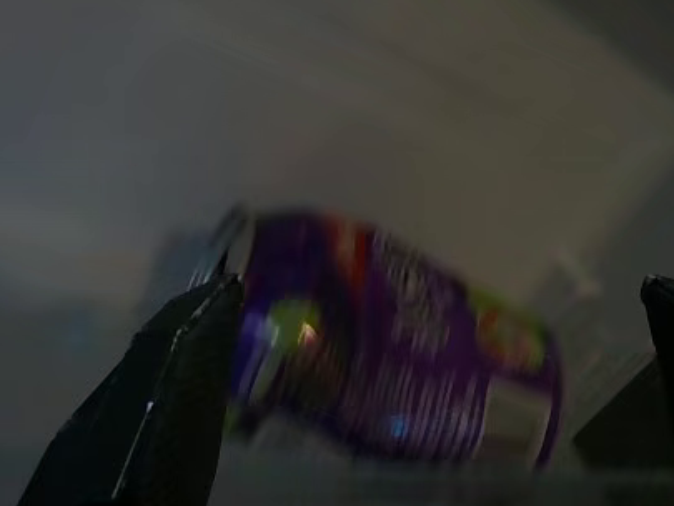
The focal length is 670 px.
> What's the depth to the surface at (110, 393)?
8.1 centimeters.
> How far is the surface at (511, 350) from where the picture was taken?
22.3 centimeters.
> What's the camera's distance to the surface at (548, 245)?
28.2 centimeters.
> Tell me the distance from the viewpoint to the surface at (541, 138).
28.4 centimeters.
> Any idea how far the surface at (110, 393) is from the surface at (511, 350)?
16.6 centimeters.
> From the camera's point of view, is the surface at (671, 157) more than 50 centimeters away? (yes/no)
No.
